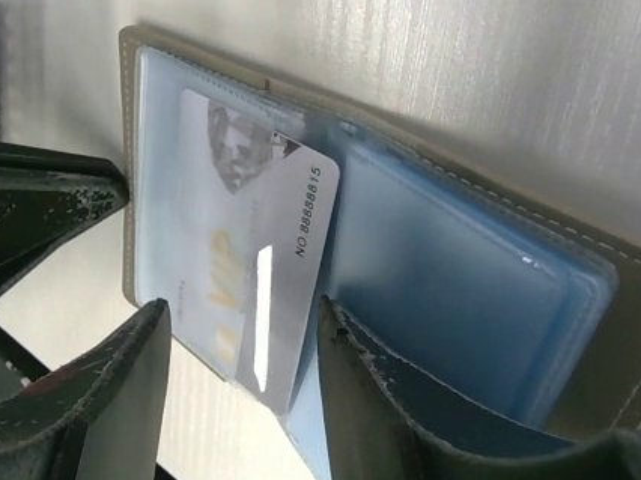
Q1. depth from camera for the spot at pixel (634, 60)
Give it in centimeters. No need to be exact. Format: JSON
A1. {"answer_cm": 10}

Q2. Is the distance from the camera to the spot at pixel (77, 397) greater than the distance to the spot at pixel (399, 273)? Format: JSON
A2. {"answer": false}

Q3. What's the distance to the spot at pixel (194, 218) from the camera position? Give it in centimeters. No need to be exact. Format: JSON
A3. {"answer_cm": 17}

